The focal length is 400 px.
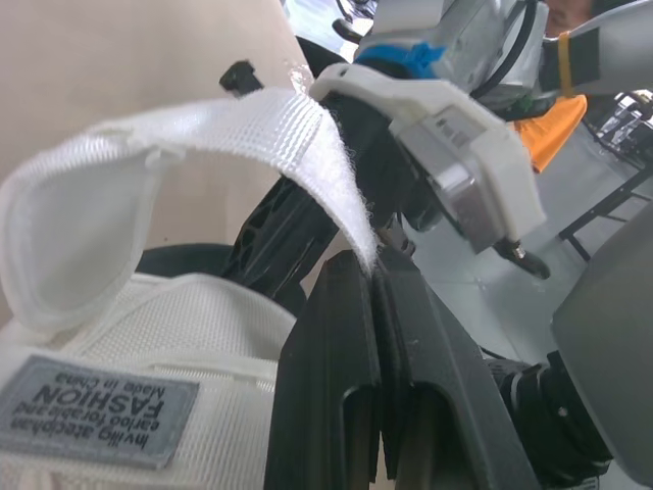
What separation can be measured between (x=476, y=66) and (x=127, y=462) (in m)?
0.201

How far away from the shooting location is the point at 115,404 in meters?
0.077

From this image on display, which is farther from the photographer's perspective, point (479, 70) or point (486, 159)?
point (479, 70)

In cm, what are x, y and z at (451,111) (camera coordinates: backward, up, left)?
(-12.2, 4.0, -3.7)

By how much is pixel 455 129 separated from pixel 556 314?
19.8 cm

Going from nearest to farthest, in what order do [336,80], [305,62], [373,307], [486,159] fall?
[373,307] → [486,159] → [336,80] → [305,62]

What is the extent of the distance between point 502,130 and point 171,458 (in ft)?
0.358

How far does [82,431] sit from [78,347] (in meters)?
0.023

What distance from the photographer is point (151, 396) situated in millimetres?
81

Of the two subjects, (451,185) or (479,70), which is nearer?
(451,185)

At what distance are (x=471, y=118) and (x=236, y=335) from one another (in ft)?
0.296

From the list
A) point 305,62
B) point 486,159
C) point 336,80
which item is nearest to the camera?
point 486,159

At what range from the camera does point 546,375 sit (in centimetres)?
25.4

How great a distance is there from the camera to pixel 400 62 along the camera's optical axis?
165 mm

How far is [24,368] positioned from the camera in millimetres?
78

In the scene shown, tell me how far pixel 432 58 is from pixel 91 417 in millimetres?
165

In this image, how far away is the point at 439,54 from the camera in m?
0.165

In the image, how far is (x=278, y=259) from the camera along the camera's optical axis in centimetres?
13.1

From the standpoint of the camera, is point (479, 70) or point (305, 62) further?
point (305, 62)

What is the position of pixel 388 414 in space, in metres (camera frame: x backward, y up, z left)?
(-0.061, -0.026, -0.009)

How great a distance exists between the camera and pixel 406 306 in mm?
66

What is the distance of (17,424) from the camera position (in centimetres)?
7.2

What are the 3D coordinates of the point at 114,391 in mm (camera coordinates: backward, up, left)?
(-79, -29, 42)
